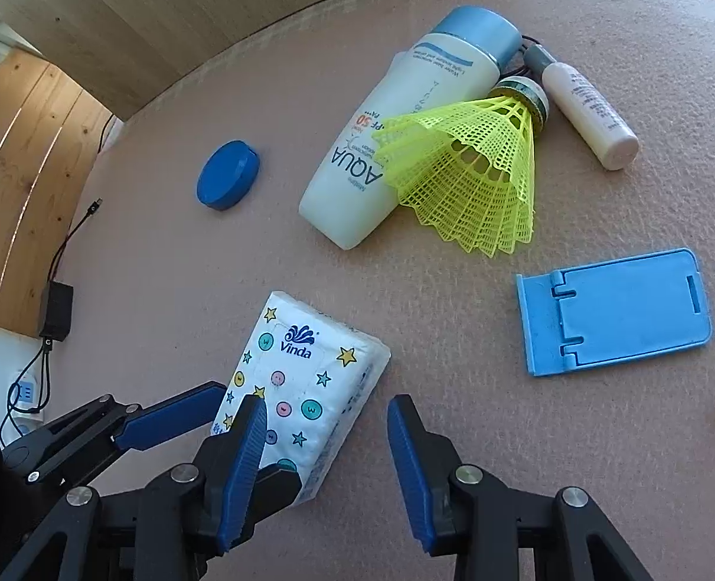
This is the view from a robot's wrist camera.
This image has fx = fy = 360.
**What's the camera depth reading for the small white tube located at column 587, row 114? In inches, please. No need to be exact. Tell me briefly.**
The small white tube located at column 587, row 114 sits about 4 in away.

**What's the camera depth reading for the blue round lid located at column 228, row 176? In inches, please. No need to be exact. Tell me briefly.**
The blue round lid located at column 228, row 176 sits about 8 in away.

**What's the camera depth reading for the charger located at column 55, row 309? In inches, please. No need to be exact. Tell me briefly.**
The charger located at column 55, row 309 sits about 12 in away.

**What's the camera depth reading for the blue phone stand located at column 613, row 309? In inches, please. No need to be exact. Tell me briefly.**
The blue phone stand located at column 613, row 309 sits about 4 in away.

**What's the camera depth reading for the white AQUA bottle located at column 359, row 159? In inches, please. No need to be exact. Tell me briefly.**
The white AQUA bottle located at column 359, row 159 sits about 6 in away.

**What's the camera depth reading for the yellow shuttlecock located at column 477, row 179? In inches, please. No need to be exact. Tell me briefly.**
The yellow shuttlecock located at column 477, row 179 sits about 5 in away.

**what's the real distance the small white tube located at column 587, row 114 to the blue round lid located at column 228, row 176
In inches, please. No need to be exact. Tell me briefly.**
About 8 in apart.

